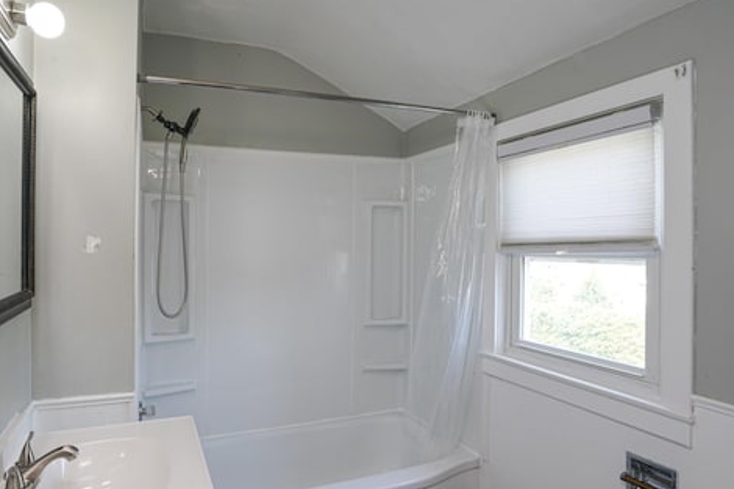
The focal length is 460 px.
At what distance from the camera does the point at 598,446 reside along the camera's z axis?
1862 millimetres

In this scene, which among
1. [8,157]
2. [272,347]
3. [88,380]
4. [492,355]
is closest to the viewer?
[8,157]

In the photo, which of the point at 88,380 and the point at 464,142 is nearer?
the point at 88,380

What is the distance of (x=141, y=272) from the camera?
2357mm

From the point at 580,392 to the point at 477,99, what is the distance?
1513 millimetres

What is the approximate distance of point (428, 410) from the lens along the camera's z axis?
2.60 m

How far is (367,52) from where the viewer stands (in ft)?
8.26

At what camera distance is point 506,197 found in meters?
2.33

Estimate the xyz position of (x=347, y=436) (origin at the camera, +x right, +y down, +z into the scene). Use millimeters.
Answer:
(-138, 1260, 2972)

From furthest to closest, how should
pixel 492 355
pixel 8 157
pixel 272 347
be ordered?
pixel 272 347 > pixel 492 355 > pixel 8 157

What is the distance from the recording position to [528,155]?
7.24 feet

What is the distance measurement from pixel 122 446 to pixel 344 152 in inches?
85.5

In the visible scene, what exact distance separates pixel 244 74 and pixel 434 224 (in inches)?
59.2

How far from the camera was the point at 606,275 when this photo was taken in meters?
1.97

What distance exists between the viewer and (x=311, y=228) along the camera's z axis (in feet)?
9.56

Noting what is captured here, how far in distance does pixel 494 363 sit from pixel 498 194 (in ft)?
2.80

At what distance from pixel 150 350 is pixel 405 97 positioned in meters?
2.09

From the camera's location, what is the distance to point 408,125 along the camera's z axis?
123 inches

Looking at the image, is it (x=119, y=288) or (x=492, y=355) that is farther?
(x=492, y=355)

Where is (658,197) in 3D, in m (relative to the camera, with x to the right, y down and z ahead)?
(1.01, -0.16, 1.71)

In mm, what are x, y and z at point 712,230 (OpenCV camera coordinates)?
(1076, -43, 1546)

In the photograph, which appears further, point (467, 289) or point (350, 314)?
point (350, 314)

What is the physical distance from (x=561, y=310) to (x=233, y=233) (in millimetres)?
1810
